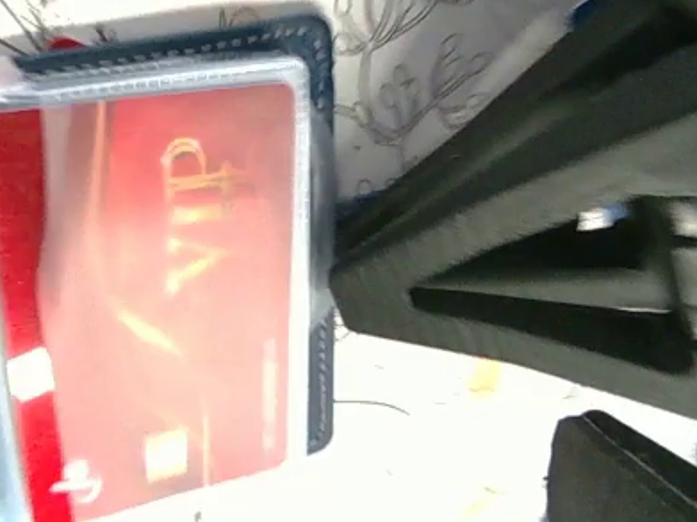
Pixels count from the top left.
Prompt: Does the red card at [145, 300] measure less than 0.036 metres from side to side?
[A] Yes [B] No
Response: B

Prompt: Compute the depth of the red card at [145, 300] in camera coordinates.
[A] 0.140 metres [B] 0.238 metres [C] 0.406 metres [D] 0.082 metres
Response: A

